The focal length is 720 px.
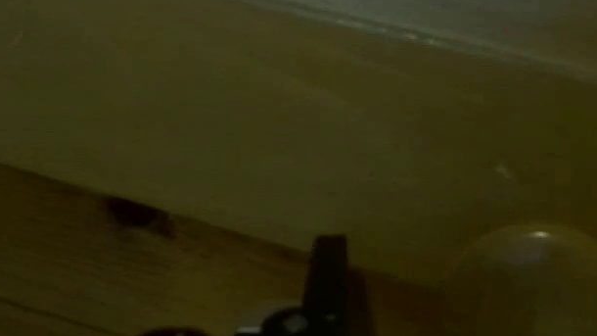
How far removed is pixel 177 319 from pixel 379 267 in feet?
0.195

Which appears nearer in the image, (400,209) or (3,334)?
(400,209)

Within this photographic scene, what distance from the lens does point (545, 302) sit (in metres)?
0.161

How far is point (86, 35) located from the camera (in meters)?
0.176

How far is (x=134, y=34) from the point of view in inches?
6.78

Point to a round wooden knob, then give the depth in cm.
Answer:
(542,322), 16.2 cm

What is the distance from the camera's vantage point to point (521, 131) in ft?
0.500

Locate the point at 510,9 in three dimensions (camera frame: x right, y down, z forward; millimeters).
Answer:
(44, -33, 146)

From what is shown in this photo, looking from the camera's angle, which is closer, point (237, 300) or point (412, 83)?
point (412, 83)

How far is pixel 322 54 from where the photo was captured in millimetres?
160

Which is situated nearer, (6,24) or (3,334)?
(6,24)

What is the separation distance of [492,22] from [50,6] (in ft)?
0.337

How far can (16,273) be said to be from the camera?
0.689 feet

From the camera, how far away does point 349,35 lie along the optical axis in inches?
6.18

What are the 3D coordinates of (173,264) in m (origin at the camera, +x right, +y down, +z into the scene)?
(-0.032, 0.025, 0.192)

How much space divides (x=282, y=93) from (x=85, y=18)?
50mm

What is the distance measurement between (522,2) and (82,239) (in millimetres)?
128

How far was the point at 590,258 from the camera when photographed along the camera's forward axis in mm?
156
